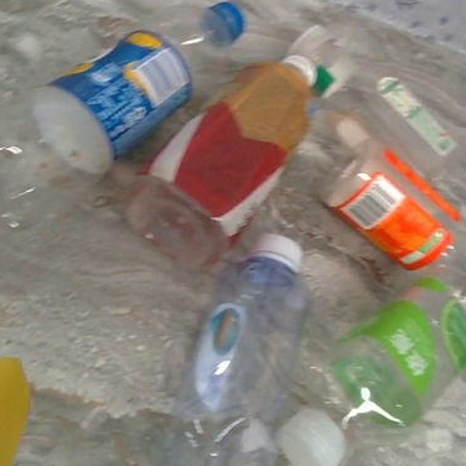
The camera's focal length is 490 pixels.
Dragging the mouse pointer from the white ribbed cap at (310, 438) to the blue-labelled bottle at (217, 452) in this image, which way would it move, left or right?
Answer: left
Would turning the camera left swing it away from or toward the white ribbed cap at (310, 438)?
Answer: away from
